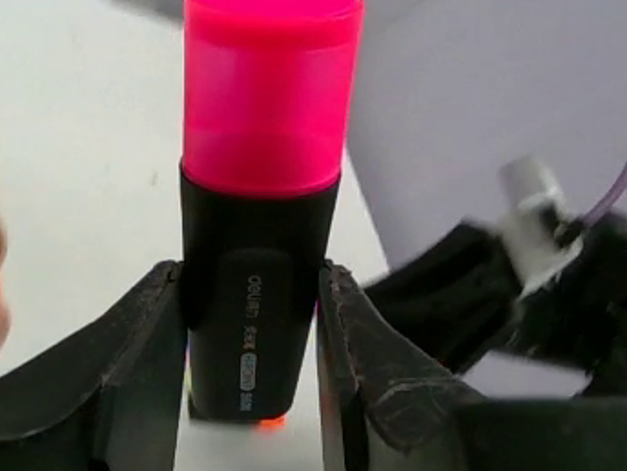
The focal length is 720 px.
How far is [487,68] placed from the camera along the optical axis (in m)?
0.96

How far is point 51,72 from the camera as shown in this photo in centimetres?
64.6

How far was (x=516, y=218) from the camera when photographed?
1.499ft

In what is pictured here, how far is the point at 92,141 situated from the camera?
65.1 centimetres

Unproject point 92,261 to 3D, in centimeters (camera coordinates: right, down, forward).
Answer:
(-18.6, 2.2, 59.5)

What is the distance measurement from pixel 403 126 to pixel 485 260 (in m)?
0.59

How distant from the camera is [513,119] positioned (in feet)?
3.09

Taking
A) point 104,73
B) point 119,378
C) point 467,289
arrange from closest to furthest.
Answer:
point 119,378 → point 467,289 → point 104,73

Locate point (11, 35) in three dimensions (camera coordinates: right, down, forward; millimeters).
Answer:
(-273, -181, 626)

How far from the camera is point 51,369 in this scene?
8.3 cm

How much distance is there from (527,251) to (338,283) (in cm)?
35.1

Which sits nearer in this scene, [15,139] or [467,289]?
[467,289]

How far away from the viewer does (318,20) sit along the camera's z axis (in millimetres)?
99

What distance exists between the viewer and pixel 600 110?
87.8 centimetres

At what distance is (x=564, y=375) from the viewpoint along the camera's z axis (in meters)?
0.88

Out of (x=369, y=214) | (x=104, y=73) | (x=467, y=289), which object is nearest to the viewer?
(x=467, y=289)

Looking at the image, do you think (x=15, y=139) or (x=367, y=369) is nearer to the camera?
(x=367, y=369)

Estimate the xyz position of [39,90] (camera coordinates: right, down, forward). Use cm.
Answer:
(-24.7, -13.0, 62.6)

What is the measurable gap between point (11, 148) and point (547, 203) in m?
0.42

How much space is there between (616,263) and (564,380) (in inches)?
18.76

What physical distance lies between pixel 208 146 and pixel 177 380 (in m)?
0.04

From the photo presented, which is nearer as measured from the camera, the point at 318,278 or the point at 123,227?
the point at 318,278

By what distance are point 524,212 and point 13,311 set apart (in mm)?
365
